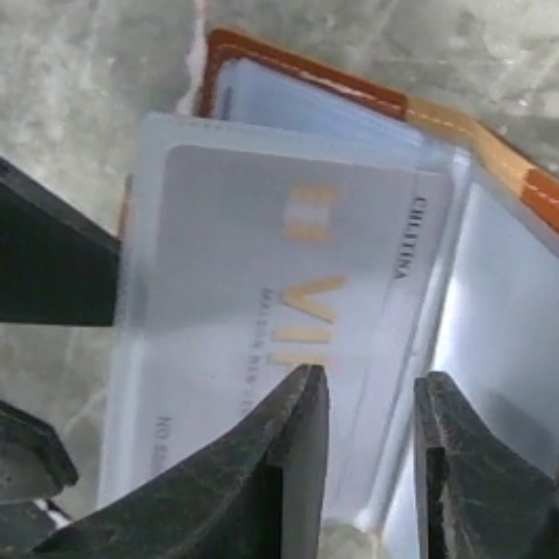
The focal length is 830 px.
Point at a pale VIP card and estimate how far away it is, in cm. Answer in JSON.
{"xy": [298, 260], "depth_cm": 15.8}
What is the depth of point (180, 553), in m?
0.067
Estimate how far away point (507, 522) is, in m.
0.078
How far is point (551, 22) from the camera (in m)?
0.153
